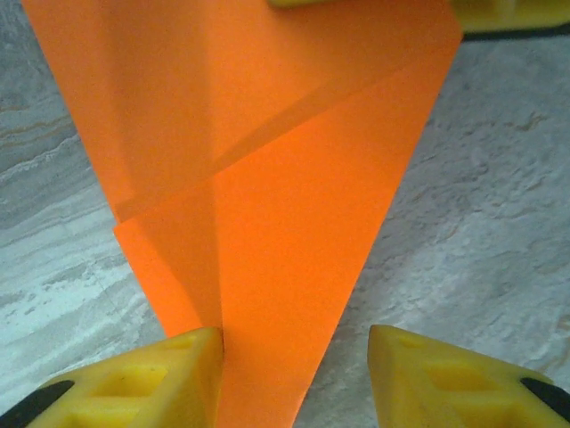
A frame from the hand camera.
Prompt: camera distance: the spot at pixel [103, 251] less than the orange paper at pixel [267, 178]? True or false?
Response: false

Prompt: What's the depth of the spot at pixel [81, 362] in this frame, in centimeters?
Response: 10.6 cm

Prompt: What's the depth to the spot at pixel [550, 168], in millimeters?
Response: 121 mm

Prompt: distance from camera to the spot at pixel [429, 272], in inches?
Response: 4.6 in

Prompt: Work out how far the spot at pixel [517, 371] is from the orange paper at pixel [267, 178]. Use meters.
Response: 0.064 m

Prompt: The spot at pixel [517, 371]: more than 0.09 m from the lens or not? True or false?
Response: false

